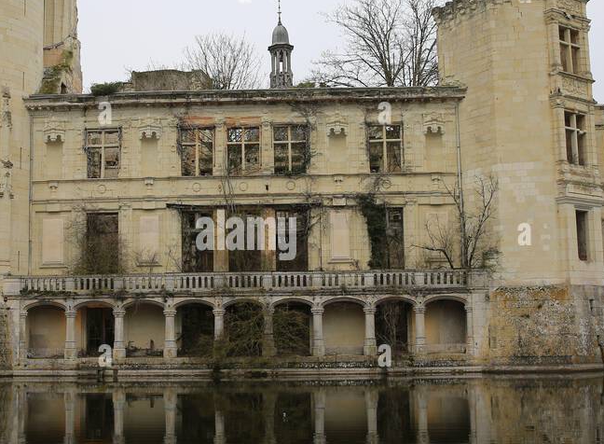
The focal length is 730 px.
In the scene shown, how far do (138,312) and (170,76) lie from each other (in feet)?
43.3

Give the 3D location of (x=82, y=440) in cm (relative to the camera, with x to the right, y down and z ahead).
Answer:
(-405, 403, 1302)

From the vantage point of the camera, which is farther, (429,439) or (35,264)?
(35,264)

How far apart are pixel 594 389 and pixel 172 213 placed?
17860 millimetres

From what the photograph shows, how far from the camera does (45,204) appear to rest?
31.2 m

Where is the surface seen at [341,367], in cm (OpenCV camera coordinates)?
(147, 547, 2746)

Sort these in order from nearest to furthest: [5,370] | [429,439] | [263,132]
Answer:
[429,439]
[5,370]
[263,132]

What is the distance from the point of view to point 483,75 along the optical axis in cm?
3157

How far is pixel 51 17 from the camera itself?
4009cm

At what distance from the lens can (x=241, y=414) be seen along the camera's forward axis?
16645mm

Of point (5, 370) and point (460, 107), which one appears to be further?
point (460, 107)

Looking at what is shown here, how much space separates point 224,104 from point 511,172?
12.4 m

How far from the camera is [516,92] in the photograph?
3092cm

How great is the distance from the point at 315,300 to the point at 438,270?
17.2ft

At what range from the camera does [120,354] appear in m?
27.8

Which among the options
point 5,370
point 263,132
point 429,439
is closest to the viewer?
point 429,439

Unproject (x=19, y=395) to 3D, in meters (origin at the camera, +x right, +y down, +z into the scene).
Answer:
(-8.65, 5.27, 21.52)

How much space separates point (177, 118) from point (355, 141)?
308 inches

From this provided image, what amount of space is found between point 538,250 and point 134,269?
54.1 ft

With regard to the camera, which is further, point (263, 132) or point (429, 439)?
point (263, 132)

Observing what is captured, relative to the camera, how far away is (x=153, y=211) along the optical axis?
31.5 m

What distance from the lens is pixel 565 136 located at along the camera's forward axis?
3074 centimetres

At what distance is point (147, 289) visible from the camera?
93.4 feet
